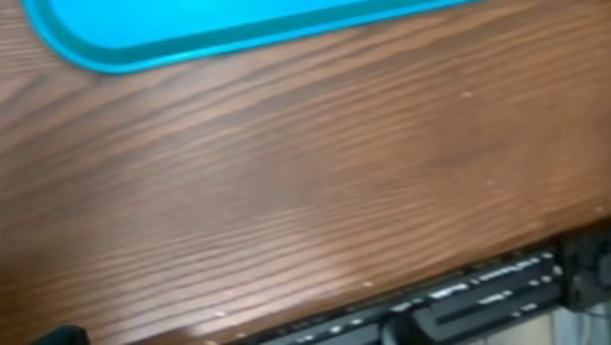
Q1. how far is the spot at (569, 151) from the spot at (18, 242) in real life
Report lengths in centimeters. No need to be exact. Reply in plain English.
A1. The straight-line distance between the spot at (18, 242) and the spot at (569, 151) is 43 cm.

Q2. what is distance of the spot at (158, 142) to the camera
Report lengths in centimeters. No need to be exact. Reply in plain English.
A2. The camera is separated from the spot at (158, 142) by 39 cm.

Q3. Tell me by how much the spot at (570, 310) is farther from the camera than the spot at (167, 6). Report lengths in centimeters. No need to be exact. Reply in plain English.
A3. Along the optical axis, the spot at (570, 310) lies beyond the spot at (167, 6) by 10 cm.

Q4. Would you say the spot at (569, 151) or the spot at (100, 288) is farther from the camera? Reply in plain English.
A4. Between the spot at (569, 151) and the spot at (100, 288), the more distant from the lens is the spot at (569, 151).

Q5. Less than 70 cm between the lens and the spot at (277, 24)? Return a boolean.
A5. true

